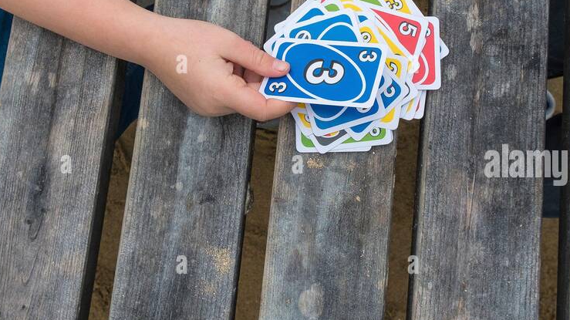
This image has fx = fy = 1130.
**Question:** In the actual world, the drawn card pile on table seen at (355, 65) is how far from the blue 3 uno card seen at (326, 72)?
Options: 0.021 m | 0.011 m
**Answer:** 0.021 m

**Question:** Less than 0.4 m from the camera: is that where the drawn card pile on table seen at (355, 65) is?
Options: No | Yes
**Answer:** No

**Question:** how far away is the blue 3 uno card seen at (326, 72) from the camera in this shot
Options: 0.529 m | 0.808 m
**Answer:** 0.808 m

